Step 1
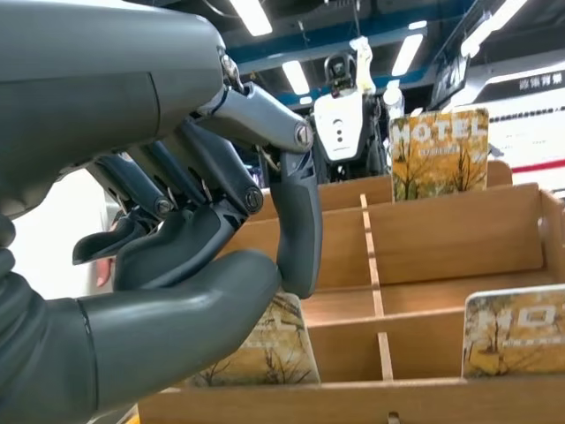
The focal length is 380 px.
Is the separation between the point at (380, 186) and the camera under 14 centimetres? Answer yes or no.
no
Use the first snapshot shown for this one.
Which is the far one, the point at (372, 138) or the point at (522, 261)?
the point at (372, 138)
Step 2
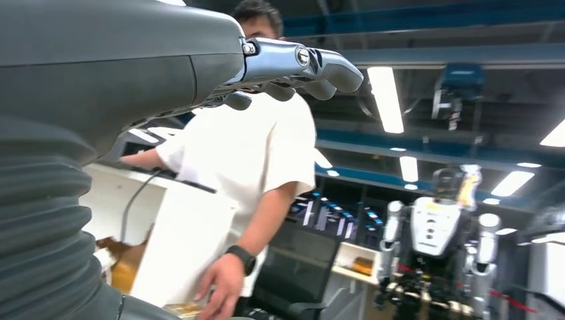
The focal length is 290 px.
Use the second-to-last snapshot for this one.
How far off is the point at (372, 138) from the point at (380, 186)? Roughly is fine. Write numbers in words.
one hundred seventy-seven centimetres
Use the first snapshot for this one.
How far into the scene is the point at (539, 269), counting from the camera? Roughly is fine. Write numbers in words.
twenty-two centimetres
